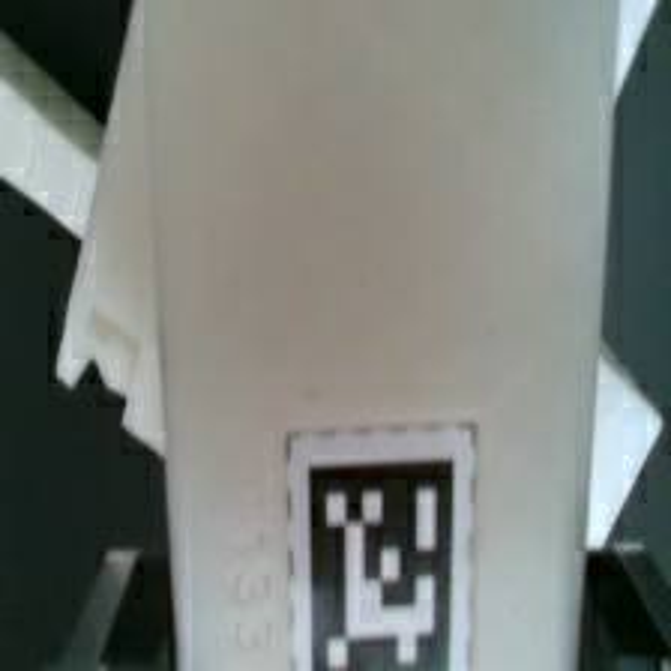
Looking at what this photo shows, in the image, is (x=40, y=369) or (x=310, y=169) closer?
(x=310, y=169)

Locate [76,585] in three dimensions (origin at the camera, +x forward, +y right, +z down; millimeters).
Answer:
(271, -150, 82)

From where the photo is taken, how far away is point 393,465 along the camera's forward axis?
0.06 meters

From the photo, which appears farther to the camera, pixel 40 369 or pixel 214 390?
pixel 40 369

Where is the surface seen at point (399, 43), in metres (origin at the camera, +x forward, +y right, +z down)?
(0.057, 0.007, -0.019)

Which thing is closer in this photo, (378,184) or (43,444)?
(378,184)

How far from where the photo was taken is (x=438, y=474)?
0.06 meters

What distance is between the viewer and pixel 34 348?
0.24 m

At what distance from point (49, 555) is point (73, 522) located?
20mm

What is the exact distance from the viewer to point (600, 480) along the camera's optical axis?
10.8cm

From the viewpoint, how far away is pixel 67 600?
0.894 ft

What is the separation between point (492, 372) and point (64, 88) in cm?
21.6

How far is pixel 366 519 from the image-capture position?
0.210 feet

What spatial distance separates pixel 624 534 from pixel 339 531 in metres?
0.27

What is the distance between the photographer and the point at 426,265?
60 mm

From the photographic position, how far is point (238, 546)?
0.210ft

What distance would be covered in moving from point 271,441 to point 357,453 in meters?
0.01

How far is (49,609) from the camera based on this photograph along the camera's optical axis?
27.3 cm

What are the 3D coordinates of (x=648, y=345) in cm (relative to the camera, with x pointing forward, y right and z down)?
(24.7, 16.0, 0.5)
